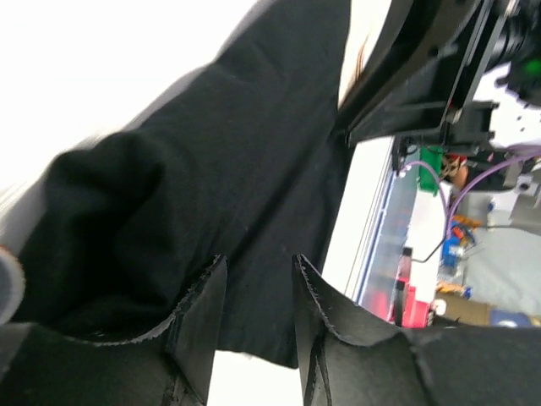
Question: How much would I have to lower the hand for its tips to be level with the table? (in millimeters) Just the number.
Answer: 16

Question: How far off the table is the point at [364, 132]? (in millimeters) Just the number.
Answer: 27

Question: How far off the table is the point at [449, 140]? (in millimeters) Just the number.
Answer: 80

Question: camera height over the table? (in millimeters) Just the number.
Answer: 86

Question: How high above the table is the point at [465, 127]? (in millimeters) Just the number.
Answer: 103

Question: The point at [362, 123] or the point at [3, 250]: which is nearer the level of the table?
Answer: point at [3, 250]

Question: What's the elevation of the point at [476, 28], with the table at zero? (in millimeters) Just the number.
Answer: 90

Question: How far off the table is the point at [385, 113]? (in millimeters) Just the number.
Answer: 40

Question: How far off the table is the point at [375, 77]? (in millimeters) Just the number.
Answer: 27

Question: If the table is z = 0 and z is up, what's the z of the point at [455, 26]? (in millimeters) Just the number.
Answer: 78

